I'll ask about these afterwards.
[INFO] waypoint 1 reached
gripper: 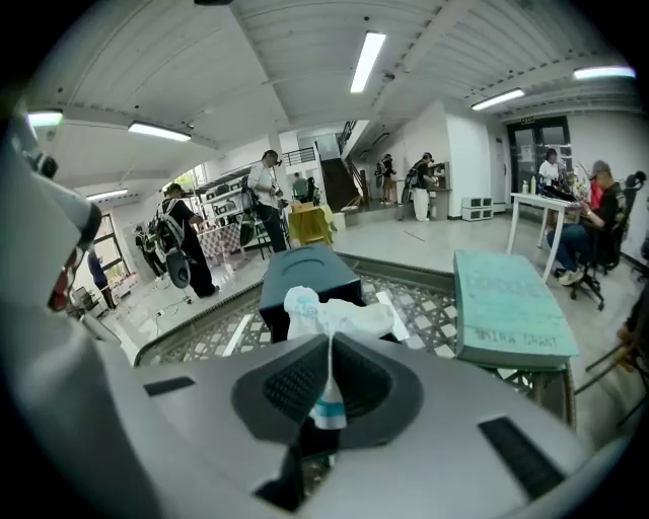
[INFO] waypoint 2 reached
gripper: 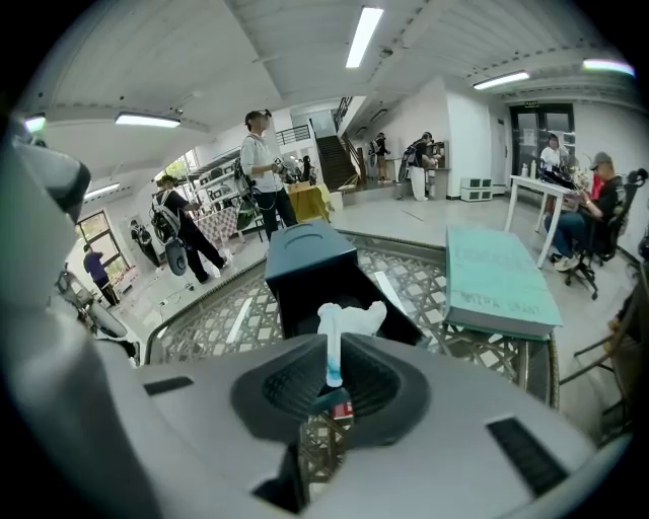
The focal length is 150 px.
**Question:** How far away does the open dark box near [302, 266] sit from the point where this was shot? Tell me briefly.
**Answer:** Close to 0.23 metres.

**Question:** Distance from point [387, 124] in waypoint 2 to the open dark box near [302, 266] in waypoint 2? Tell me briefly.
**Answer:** 6.20 metres or so.

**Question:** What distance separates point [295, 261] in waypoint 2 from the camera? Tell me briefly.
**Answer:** 0.25 metres from the camera.

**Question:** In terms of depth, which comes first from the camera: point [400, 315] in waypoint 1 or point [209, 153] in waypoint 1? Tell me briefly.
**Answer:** Looks like point [400, 315] in waypoint 1.

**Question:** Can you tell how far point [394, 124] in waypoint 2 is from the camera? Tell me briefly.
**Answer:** Its depth is about 3.63 metres.

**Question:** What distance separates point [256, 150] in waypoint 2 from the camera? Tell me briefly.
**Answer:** It's about 1.22 metres away.

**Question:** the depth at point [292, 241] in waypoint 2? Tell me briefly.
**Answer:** That's 0.33 metres.

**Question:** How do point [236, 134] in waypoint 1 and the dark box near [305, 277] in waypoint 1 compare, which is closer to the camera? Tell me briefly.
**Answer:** I'd say the dark box near [305, 277] in waypoint 1.

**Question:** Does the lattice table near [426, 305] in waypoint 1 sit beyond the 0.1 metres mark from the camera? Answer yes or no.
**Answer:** Yes

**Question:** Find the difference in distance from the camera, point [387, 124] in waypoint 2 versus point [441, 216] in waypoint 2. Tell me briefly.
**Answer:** Around 1.78 metres deeper.

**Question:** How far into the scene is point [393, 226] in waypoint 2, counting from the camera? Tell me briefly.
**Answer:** Roughly 2.15 metres from the viewpoint.

